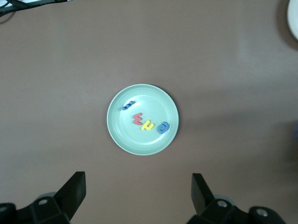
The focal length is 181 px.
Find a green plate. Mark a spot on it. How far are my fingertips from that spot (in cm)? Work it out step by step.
Where the fingertips would meet: pixel (139, 182), depth ≈ 16.4 cm
Green plate: pixel (140, 142), depth ≈ 52.7 cm
Forward = object depth - fingertip depth = 52.7 - 16.4 = 36.3 cm
Right of the fingertips ≈ -1.9 cm
Down from the fingertips ≈ 2.1 cm
Total distance = √(forward² + right² + down²) = √(36.3² + (-1.9)² + 2.1²) = 36.4 cm
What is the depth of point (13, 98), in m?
0.545
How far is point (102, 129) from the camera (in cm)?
53.8
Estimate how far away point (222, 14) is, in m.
0.484
